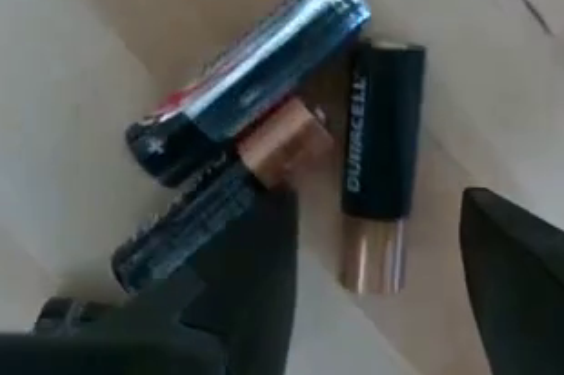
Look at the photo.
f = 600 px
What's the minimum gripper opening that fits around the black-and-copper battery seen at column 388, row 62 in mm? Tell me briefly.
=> The black-and-copper battery seen at column 388, row 62 has a width of 14 mm.
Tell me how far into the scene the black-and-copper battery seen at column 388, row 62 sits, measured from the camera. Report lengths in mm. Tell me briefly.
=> The black-and-copper battery seen at column 388, row 62 appears at a camera distance of 106 mm.
